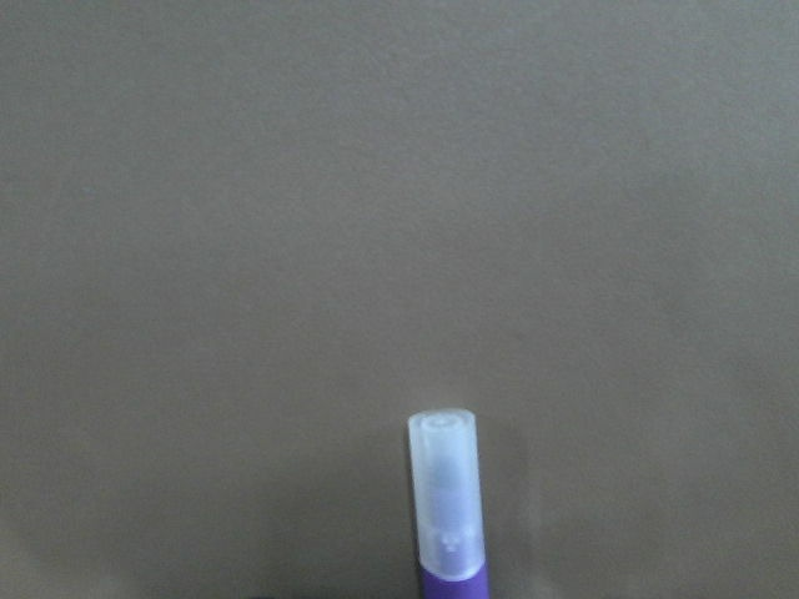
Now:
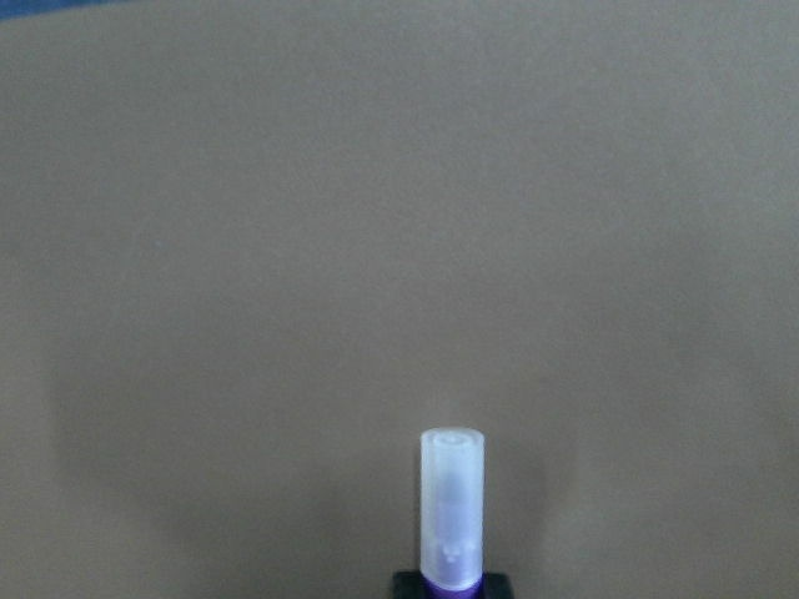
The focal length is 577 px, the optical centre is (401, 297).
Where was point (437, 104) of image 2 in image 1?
[399, 29]
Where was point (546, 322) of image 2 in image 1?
[522, 273]
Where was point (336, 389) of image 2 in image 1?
[292, 351]
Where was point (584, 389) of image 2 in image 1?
[564, 346]
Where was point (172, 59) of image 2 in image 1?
out of view
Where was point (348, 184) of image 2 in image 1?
[301, 120]
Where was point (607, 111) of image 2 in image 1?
[585, 38]
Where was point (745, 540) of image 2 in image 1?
[737, 505]
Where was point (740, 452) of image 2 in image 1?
[731, 410]
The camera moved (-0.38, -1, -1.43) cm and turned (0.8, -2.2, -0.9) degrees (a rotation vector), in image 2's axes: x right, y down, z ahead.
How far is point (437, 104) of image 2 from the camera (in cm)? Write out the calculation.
In image 1: (399, 29)
Lens distortion: small
Corrected for the turn = (399, 29) rotated by (-0.8, 2.2, 0.9) degrees = (425, 39)
Disparity in y = 39 - 104 = -65 px
Pixels from centre = 39 - 297 = -258 px
Depth = (focal length * move down - pixels from centre * move ahead) / disparity = (577 * (-1) - (-258) * (-1.43)) / (-65) = (-577 - 368.94) / (-65) = -945.94 / (-65) = 14.6 cm
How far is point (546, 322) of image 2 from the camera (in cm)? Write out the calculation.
In image 1: (522, 273)
Lens distortion: small
Corrected for the turn = (522, 273) rotated by (-0.8, 2.2, 0.9) degrees = (546, 283)
Disparity in y = 283 - 322 = -39 px
Pixels from centre = 283 - 297 = -14 px
Depth = (focal length * move down - pixels from centre * move ahead) / disparity = (577 * (-1) - (-14) * (-1.43)) / (-39) = (-577 - 20.02) / (-39) = -597.02 / (-39) = 15.3 cm
